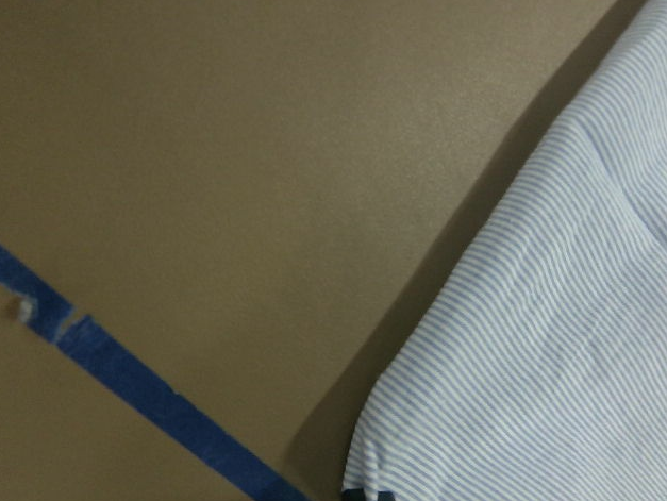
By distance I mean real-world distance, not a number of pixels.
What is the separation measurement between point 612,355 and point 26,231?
206 mm

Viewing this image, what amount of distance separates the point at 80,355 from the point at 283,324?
0.175ft

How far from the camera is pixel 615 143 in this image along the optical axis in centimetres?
18.2

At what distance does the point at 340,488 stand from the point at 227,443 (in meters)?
0.045

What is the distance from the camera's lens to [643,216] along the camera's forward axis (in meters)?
0.197

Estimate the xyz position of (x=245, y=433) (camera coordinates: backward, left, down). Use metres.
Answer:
(-0.144, 0.026, 0.053)

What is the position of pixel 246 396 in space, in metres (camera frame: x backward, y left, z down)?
(-0.143, 0.025, 0.042)

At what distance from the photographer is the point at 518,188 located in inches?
6.74

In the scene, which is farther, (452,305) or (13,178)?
(452,305)

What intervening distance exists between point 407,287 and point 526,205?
49 millimetres

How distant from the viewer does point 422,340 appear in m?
0.162

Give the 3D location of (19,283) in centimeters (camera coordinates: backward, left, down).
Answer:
(-11.5, 7.3, 0.8)

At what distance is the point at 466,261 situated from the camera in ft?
0.554

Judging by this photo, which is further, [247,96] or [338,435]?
[338,435]

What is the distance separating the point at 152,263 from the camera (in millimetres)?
127

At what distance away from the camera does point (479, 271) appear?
16.7 cm

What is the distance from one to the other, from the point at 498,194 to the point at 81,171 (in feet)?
0.432

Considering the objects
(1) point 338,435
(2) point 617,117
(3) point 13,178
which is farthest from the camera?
(2) point 617,117

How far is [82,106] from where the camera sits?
0.116 m

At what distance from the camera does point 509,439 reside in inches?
7.02

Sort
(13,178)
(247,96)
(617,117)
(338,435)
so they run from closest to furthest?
(13,178) < (247,96) < (338,435) < (617,117)

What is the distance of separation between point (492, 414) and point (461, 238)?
0.063 m

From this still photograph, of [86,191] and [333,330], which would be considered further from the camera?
[333,330]
